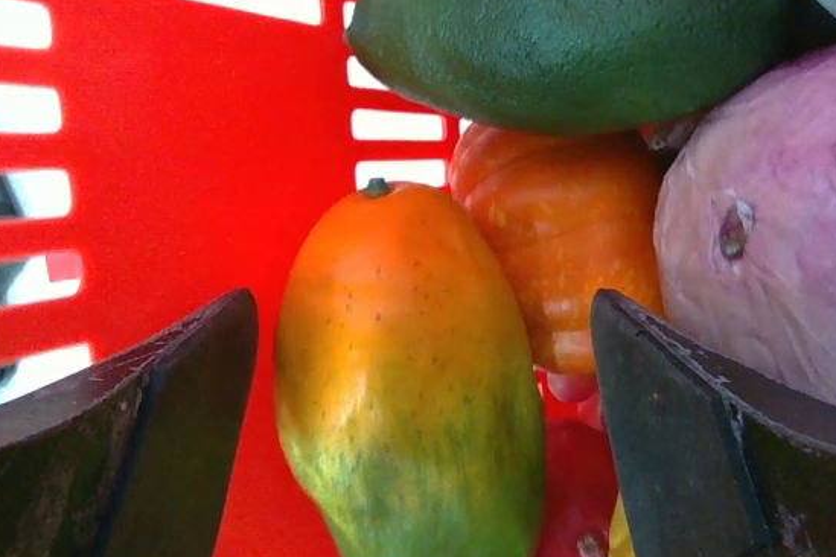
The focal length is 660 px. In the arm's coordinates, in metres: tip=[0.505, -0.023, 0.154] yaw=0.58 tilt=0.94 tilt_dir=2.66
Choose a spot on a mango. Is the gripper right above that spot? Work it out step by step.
Mango: at (405, 405)
Where the gripper would land: (424, 302)
Gap right in the image ≈ 0.007 m (as if seen from straight overhead; perspective puts the point's pixel left of the landing spot)
Gap up in the image ≈ -0.017 m
Image right, in the arm's axes = (cos(yaw), sin(yaw)) = (cos(0.58), sin(0.58)) = (0.836, 0.548)
Image up, in the arm's axes = (-sin(yaw), cos(yaw)) = (-0.548, 0.836)
Move = gap right × image right + gap up × image up = 0.007 × (0.836, 0.548) + (-0.017) × (-0.548, 0.836) = (0.015, -0.010) m
Target = tip + move = (0.505, -0.023) + (0.015, -0.010) = (0.520, -0.033) m
Length of the move = √(0.015² + (-0.010)²) = 0.018 m
Lined up (within 0.02 m)? 0.018 < 0.02, so yes
